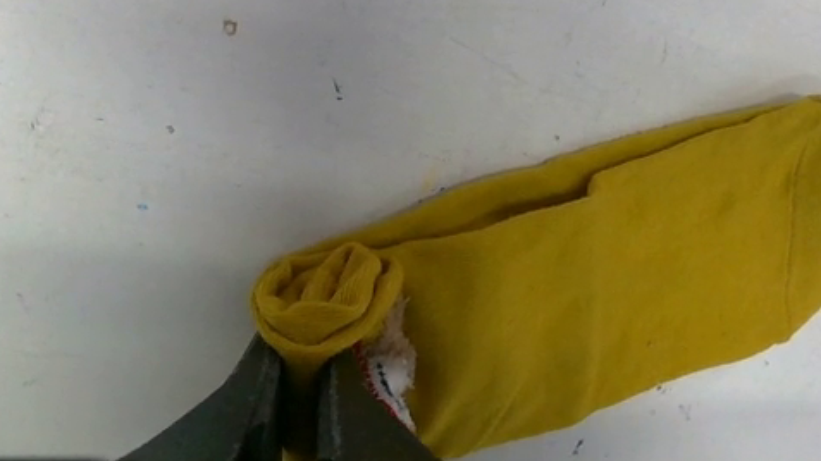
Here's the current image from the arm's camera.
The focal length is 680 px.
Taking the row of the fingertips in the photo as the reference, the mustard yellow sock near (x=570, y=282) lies above it.
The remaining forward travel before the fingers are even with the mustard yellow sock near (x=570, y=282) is 3 cm.
